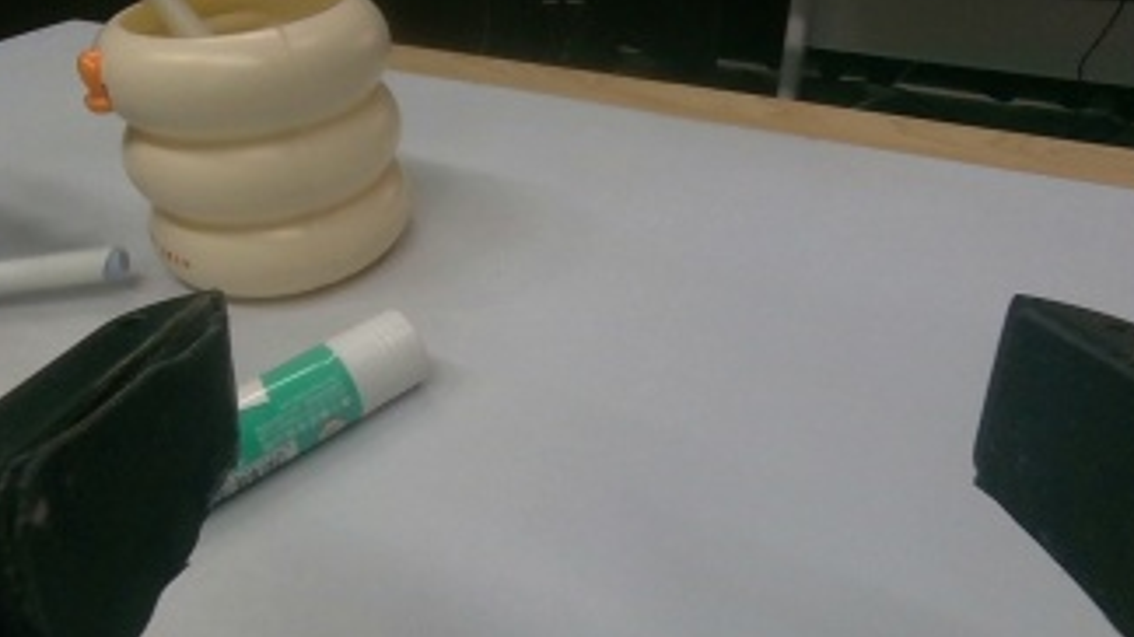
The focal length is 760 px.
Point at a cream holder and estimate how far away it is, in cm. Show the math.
Position in the image: (257, 110)
Endpoints: (124, 155), (398, 119)
Size in the image = √((398 - 124)² + (155 - 119)²) = 276 px
Real size ≈ 9.5 cm
Distance = focal length · real size / size in the image = 760 · 9.5 / 276 = 26.2 cm
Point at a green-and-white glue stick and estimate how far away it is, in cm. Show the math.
Position in the image: (313, 393)
Endpoints: (282, 364), (326, 439)
Size in the image = √((326 - 282)² + (439 - 364)²) = 87 px
Real size ≈ 2.5 cm
Distance = focal length · real size / size in the image = 760 · 2.5 / 87 = 21.8 cm
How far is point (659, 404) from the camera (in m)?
0.235
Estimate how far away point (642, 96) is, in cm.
49.7
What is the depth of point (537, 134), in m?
0.406
